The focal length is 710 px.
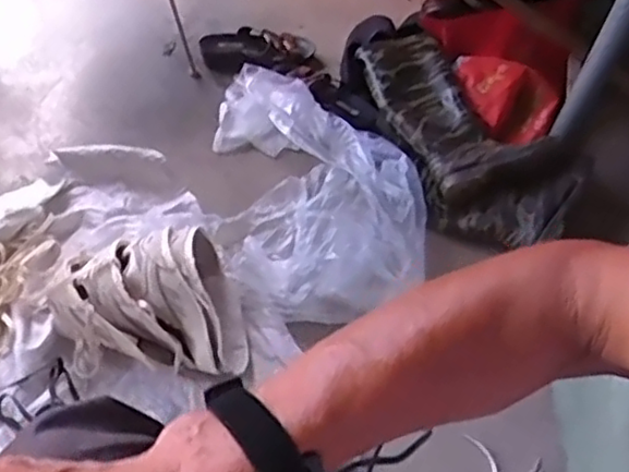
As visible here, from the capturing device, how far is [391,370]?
0.333 m

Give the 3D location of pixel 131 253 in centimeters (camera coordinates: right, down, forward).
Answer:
(-25.0, 2.2, 97.5)

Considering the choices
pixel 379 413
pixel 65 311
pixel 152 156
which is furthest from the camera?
pixel 152 156

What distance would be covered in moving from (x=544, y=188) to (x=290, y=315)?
1.769 feet

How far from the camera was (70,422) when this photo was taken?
17.14 inches

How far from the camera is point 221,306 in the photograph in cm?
104.9

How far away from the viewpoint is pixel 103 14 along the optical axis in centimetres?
154.1

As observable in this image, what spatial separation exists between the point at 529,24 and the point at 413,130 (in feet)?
1.076

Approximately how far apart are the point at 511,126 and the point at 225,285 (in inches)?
25.76

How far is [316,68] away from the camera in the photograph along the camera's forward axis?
1.461 meters

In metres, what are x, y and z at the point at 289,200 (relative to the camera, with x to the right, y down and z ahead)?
(-0.043, -0.063, 1.217)

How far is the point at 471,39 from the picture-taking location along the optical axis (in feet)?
4.661

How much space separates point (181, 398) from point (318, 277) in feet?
0.872

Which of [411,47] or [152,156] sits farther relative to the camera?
[411,47]

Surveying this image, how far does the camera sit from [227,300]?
3.510 feet

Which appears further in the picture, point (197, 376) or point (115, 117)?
point (115, 117)

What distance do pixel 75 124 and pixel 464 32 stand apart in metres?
0.785

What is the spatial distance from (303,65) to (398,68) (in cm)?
19.5

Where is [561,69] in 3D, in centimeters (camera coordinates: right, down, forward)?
(49.6, -33.6, 141.3)

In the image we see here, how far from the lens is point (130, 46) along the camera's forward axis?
4.873 feet

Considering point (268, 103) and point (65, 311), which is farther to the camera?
point (268, 103)

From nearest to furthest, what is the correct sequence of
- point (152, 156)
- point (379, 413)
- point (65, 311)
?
1. point (379, 413)
2. point (65, 311)
3. point (152, 156)

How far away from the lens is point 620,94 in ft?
4.471
